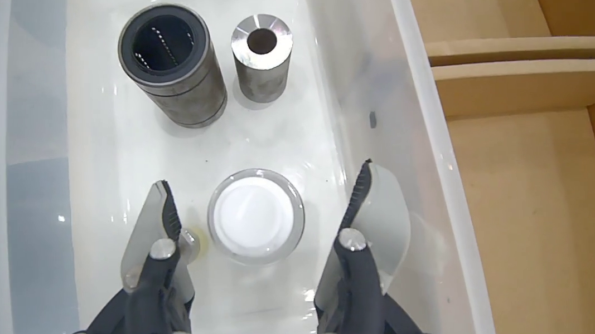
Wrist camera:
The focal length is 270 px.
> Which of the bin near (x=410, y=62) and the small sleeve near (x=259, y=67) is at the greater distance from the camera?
the small sleeve
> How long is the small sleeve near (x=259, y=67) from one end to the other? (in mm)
60 millimeters
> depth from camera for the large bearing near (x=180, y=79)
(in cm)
14.0 centimeters
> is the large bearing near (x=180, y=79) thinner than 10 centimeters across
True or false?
true
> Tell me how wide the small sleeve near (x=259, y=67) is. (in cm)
3.4 centimeters
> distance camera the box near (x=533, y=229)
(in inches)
7.6 inches
